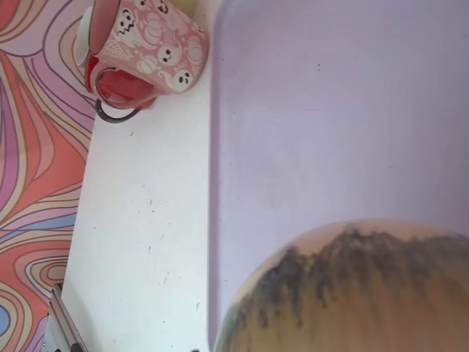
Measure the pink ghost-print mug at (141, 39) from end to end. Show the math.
Physical size ≈ 15.4 cm
Edge pixels: (97, 96), (169, 3)
Size in pixels = √((169 - 97)² + (96 - 3)²) = 118 px
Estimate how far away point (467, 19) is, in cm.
16.5
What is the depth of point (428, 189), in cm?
16.9
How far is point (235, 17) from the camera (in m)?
0.31
